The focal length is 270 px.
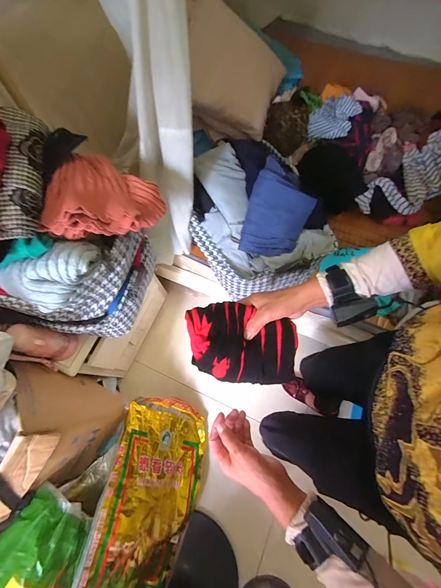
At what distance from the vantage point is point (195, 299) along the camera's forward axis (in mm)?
1381

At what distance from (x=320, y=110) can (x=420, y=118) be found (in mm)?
412

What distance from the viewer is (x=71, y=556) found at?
2.440 feet

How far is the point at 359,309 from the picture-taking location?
1.463ft

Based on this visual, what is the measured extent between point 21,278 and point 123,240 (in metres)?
0.193

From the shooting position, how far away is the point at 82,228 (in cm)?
46.3

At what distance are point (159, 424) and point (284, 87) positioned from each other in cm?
157.8

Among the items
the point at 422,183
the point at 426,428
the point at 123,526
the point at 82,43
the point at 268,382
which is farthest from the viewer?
the point at 422,183

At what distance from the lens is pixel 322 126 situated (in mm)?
982

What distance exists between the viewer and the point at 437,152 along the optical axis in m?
1.004

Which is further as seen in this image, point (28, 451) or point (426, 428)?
point (28, 451)

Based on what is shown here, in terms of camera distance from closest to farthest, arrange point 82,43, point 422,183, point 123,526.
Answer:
1. point 82,43
2. point 123,526
3. point 422,183

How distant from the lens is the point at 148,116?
1.700ft

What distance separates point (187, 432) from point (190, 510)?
0.878 ft

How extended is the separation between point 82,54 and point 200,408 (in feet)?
4.259

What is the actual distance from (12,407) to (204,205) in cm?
67.0

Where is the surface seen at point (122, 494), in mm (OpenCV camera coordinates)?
(-306, 617, 875)

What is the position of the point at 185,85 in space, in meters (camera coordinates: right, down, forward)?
(-0.062, -0.365, 0.456)

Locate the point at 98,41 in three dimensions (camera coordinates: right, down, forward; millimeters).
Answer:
(-294, -609, 618)

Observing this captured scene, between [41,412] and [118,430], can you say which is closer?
[41,412]

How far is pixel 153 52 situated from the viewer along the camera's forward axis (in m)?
0.421

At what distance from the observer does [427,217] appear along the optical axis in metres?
0.930

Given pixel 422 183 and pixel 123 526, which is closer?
pixel 123 526
